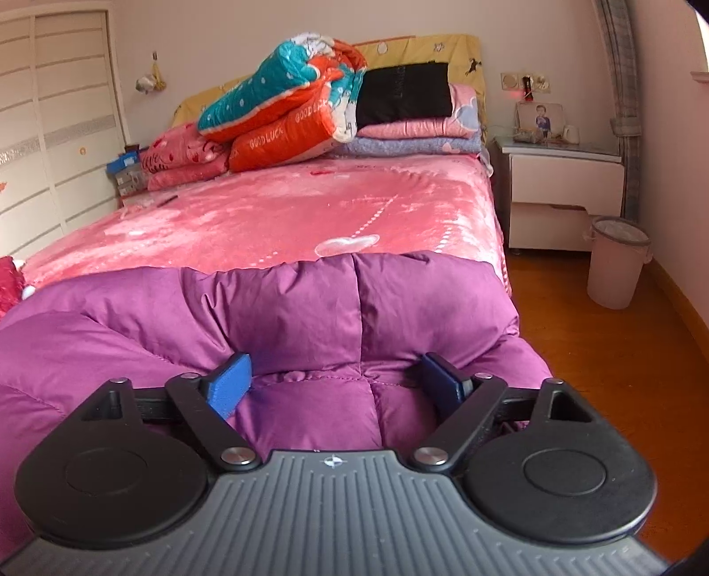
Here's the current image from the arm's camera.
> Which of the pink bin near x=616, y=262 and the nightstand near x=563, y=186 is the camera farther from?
The nightstand sits farther back.
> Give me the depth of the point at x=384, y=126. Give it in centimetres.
That's 104.0 cm.
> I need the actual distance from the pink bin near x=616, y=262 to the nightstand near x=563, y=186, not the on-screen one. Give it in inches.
Somewhere around 13.6 in.
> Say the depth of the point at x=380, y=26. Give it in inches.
About 46.1 in.
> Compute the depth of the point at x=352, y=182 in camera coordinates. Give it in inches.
30.9 in, roughly.
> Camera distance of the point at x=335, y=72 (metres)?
The point at x=335, y=72 sits about 1.021 m away.
